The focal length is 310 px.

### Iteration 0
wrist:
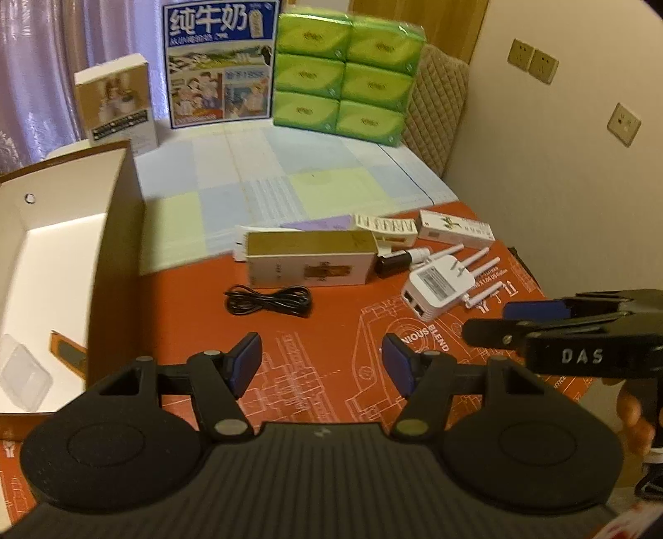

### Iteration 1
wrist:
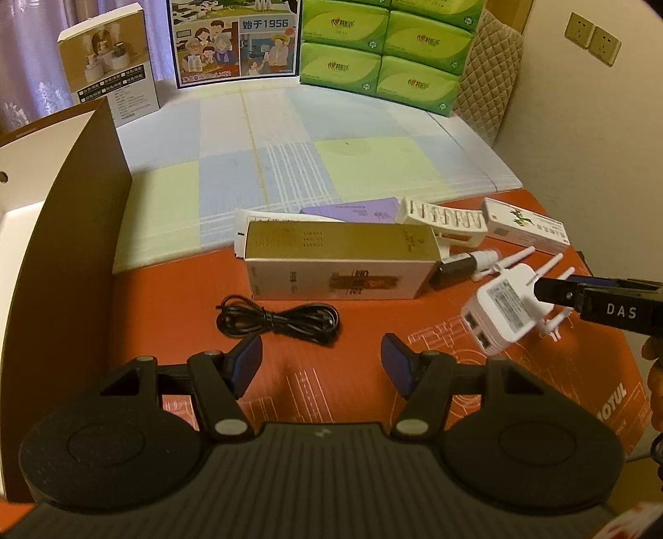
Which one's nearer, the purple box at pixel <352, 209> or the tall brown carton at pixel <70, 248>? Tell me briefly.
The tall brown carton is the nearer one.
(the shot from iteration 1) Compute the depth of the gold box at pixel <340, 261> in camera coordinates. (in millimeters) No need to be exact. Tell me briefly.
Depth: 213 mm.
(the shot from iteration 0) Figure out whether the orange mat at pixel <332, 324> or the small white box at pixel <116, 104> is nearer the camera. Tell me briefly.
I'd say the orange mat.
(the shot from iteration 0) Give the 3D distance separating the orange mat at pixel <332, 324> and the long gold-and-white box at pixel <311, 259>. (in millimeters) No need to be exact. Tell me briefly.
About 75 mm, straight-line.
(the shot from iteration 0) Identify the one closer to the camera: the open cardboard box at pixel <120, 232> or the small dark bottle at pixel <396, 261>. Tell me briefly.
The open cardboard box.
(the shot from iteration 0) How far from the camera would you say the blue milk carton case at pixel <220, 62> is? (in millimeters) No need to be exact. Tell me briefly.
488 mm, roughly.
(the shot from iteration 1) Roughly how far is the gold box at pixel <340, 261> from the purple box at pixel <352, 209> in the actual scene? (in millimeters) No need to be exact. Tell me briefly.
That's roughly 92 mm.
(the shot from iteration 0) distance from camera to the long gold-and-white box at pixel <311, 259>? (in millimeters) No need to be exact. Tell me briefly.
It's 328 mm away.
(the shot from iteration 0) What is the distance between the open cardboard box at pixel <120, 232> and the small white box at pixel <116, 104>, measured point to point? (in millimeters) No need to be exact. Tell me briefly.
They're about 298 mm apart.
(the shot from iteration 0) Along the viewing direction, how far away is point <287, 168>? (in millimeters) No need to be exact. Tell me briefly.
It's 510 mm away.
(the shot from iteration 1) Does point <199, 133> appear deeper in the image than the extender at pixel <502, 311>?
Yes.
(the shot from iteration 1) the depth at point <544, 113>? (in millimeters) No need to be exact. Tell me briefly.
About 656 mm.
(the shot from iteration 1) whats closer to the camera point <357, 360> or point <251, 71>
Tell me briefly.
Closer: point <357, 360>
